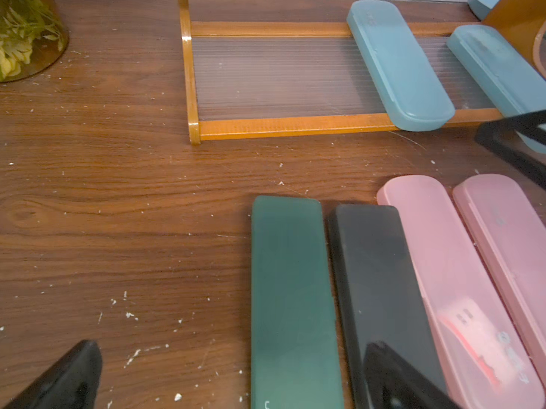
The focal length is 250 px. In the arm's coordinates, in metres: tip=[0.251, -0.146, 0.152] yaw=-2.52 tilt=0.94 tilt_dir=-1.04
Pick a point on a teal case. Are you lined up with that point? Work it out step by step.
Teal case: at (295, 350)
Spot straight below the gripper: (220, 341)
Error right in the picture ≈ 0.058 m
Error up in the picture ≈ -0.006 m
Picture right, in the arm's axes = (cos(yaw), sin(yaw)) = (cos(-2.52), sin(-2.52)) = (-0.813, -0.582)
Picture up, in the arm's axes = (-sin(yaw), cos(yaw)) = (0.582, -0.813)
Move = error right × picture right + error up × picture up = 0.058 × (-0.813, -0.582) + (-0.006) × (0.582, -0.813) = (-0.051, -0.029) m
New position = tip + move = (0.251, -0.146) + (-0.051, -0.029) = (0.200, -0.175) m
Distance to move = √((-0.051)² + (-0.029)²) = 0.059 m
Lined up (within 0.02 m)? 0.059 ≥ 0.02, so no
